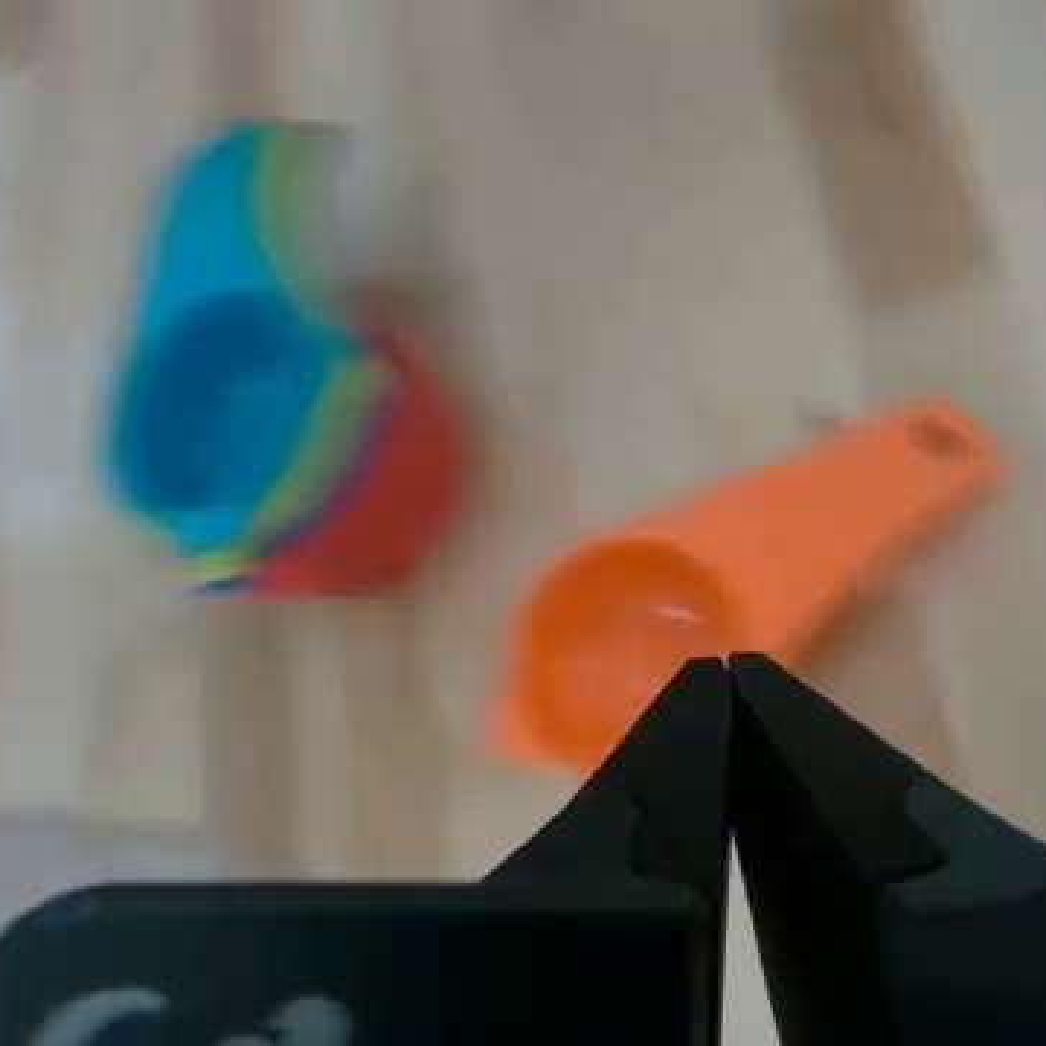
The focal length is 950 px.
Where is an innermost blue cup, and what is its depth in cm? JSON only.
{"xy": [233, 367], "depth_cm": 24.5}
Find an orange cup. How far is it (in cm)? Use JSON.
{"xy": [724, 576], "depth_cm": 21.0}
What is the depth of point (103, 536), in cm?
32.5
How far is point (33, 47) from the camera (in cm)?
42.6
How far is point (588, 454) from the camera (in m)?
0.271
